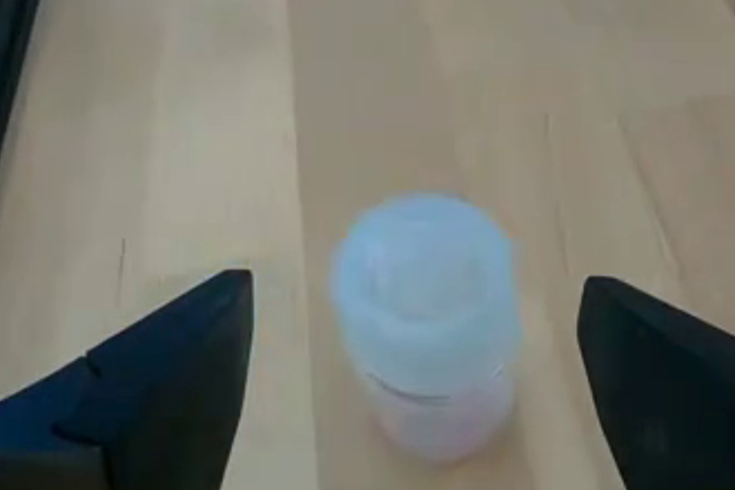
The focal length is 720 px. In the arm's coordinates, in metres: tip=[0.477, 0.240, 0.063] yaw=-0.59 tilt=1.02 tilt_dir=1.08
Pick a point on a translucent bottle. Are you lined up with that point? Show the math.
Translucent bottle: at (424, 283)
Where the gripper would land if lowered vertically: (426, 336)
Error right in the picture ≈ 0.001 m
Error up in the picture ≈ 0.008 m
Picture right, in the arm's axes = (cos(yaw), sin(yaw)) = (cos(-0.59), sin(-0.59)) = (0.831, -0.556)
Picture up, in the arm's axes = (-sin(yaw), cos(yaw)) = (0.556, 0.831)
Move = error right × picture right + error up × picture up = 0.001 × (0.831, -0.556) + 0.008 × (0.556, 0.831) = (0.005, 0.006) m
Goal = tip + move = (0.477, 0.240) + (0.005, 0.006) = (0.482, 0.246) m
Length of the move = √(0.005² + 0.006²) = 0.008 m
Lined up (within 0.02 m)? 0.008 < 0.02, so yes
